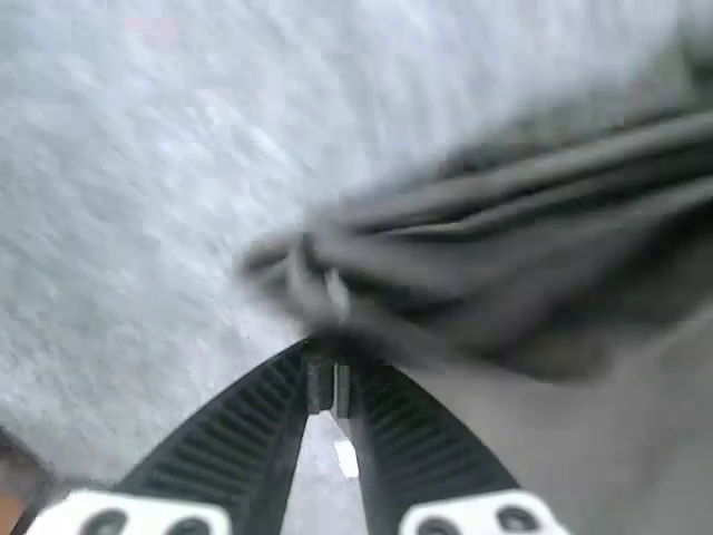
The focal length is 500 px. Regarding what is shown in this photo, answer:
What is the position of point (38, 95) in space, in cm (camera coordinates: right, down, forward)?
(-8.4, -4.4, 12.8)

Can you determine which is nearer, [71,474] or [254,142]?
[254,142]

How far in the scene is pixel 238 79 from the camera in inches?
4.78

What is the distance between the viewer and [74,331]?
6.95 inches

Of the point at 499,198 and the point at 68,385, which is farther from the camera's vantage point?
the point at 68,385

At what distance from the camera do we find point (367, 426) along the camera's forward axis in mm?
100

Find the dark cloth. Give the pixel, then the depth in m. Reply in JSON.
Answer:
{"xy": [502, 223], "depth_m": 0.129}

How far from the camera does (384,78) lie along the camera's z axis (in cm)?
11.8

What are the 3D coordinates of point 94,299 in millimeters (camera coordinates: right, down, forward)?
(-90, 10, 167)

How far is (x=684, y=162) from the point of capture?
0.386 feet

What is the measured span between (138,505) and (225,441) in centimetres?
2.1

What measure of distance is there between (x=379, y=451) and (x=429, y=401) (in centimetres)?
1.9

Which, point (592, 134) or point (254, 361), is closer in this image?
point (592, 134)

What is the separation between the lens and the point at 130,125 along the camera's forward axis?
0.131m

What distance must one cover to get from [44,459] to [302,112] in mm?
205

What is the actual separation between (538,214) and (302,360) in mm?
69

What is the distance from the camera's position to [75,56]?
121mm

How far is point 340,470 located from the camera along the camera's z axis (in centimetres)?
21.0
